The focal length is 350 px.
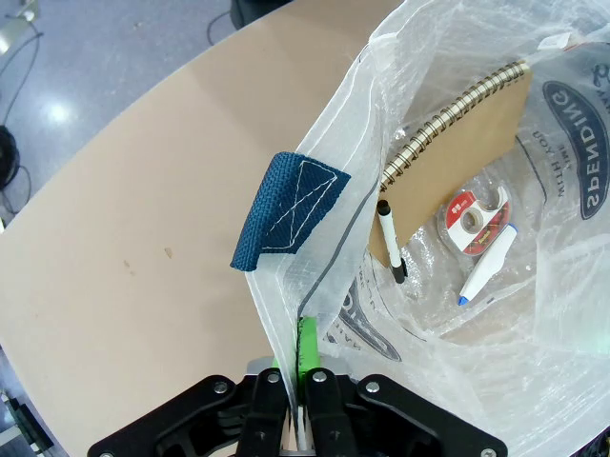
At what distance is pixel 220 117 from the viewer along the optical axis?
37.8 centimetres

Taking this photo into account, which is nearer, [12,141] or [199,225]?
[199,225]

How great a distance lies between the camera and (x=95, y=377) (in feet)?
1.225

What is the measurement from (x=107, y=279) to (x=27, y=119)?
5.630 feet

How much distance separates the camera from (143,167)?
38.0 cm

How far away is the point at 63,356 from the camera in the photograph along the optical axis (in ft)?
1.234

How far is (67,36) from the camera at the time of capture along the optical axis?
1.370 metres

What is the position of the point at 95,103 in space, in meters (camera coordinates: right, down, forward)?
(-0.971, -0.606, 1.324)

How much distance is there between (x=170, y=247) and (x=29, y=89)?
189.9cm

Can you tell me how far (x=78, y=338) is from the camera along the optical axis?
1.234 ft

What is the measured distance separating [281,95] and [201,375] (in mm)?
337

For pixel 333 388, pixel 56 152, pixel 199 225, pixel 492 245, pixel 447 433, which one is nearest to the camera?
pixel 447 433

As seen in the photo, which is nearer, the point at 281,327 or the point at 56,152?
the point at 281,327

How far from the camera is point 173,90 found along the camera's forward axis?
0.382 metres

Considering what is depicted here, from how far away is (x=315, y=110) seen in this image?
37.1cm

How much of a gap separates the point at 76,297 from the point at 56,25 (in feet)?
6.664

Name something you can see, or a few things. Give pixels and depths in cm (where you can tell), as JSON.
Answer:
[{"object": "white pen", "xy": [486, 271], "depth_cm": 31.6}, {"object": "marker", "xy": [391, 243]}, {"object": "spiral notebook", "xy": [467, 143]}]

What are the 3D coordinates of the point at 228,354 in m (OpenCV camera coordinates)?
(-0.086, 0.137, 0.368)
